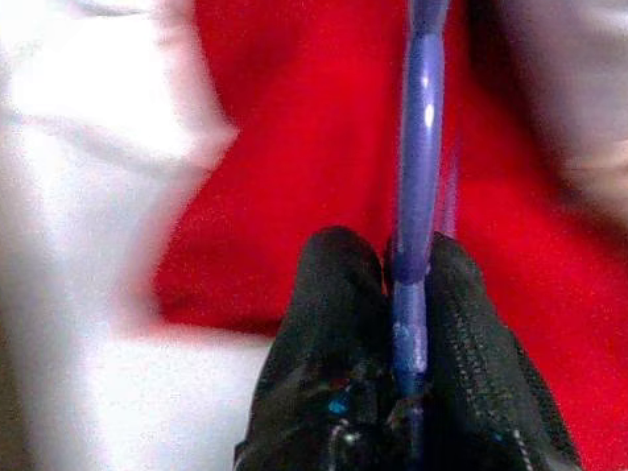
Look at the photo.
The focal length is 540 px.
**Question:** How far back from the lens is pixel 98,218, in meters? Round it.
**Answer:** Its depth is about 0.18 meters.

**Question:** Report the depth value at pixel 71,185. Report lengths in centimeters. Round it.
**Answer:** Maybe 18 centimeters.

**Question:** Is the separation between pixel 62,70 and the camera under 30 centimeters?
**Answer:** yes

